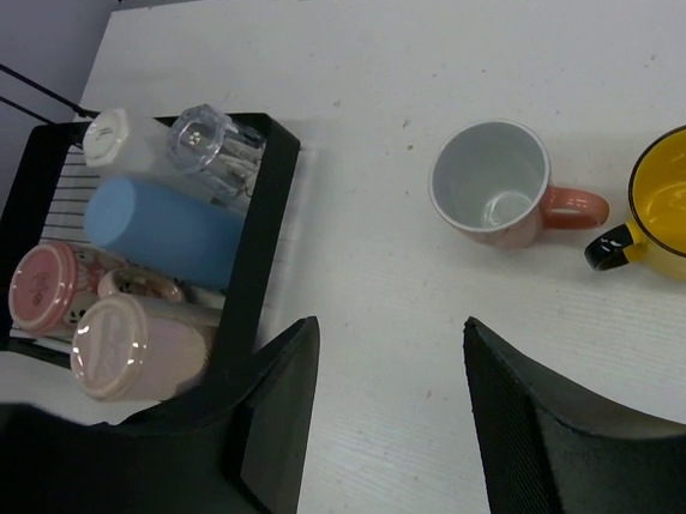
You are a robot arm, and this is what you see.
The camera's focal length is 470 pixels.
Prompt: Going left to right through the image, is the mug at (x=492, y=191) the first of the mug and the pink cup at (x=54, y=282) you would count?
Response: no

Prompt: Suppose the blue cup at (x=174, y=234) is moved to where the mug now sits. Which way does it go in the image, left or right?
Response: right

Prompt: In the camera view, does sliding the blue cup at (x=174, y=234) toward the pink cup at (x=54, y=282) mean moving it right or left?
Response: left

